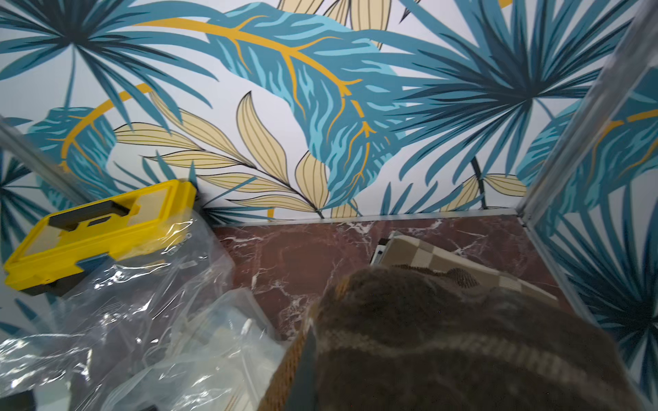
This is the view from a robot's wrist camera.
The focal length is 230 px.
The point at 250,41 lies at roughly 0.395 meters from the camera.
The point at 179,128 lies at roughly 0.511 meters from the camera.
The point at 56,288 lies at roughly 0.487 meters from the camera.
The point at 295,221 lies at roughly 0.665 meters from the camera.
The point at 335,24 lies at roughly 0.372 meters from the camera.
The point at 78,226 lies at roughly 0.507 meters from the camera.
